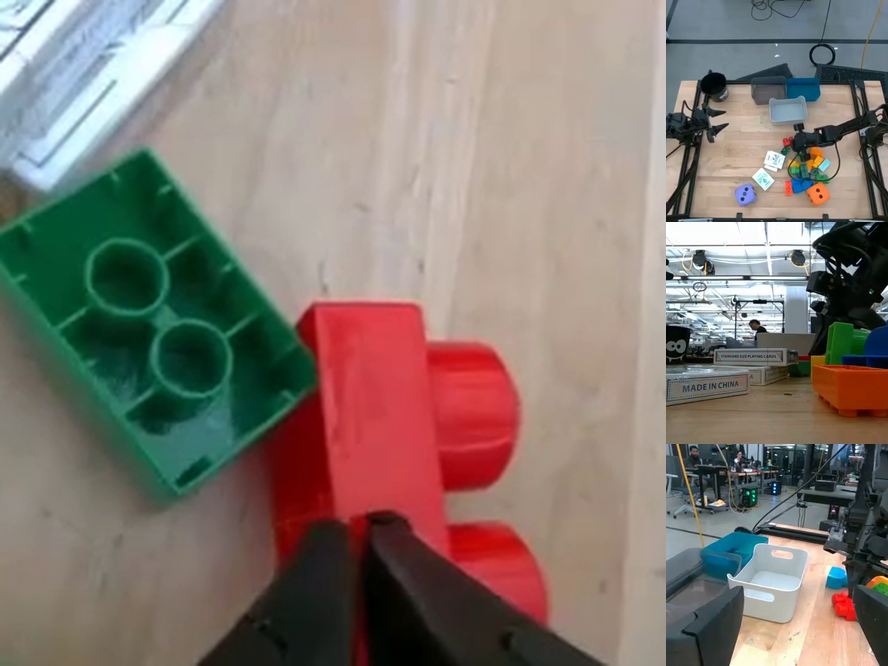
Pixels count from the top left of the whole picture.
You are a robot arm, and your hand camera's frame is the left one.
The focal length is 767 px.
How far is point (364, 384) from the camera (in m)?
0.099
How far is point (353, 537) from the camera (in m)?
0.102
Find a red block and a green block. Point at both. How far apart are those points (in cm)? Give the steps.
Red block: pixel (428, 428), depth ≈ 10.2 cm
Green block: pixel (145, 345), depth ≈ 9.9 cm
Gap in the image plane ≈ 3.9 cm
Depth gap = 10.2 - 9.9 = 0.3 cm
Total distance = sqrt(gap in the image plane^2 + depth gap^2) = sqrt(3.9^2 + 0.3^2) = 3.9 cm
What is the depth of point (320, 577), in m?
0.084
